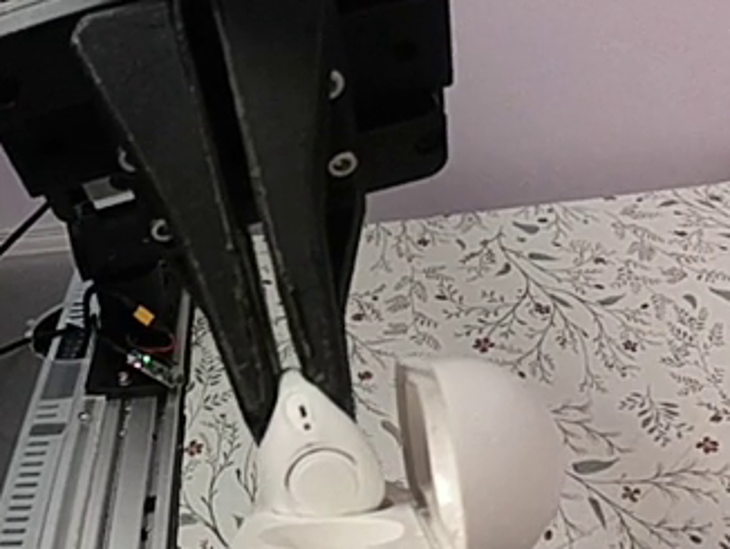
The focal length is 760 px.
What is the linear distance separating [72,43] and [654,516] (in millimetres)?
471

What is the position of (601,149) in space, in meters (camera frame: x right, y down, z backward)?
(0.289, -0.148, -0.894)

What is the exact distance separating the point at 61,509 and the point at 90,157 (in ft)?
1.341

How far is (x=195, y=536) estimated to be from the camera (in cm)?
47.6

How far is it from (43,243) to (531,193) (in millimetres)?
578

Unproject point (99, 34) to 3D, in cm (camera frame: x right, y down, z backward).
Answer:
(-4.6, -4.1, -12.2)

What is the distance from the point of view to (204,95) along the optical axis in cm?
13.1

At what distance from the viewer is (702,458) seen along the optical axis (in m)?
0.508

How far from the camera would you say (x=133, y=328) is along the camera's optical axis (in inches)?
24.77

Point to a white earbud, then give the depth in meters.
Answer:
(319,444), 0.092 meters

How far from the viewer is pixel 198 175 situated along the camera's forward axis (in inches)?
4.51

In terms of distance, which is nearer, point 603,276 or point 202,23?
point 202,23

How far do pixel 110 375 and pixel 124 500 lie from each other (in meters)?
0.137

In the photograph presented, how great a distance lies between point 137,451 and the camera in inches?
21.41

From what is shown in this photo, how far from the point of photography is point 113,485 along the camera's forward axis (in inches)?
20.35

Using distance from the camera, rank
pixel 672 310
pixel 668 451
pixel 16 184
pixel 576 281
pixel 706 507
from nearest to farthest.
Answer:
pixel 706 507 < pixel 668 451 < pixel 672 310 < pixel 576 281 < pixel 16 184

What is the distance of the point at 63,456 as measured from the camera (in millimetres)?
538

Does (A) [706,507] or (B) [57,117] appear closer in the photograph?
(B) [57,117]
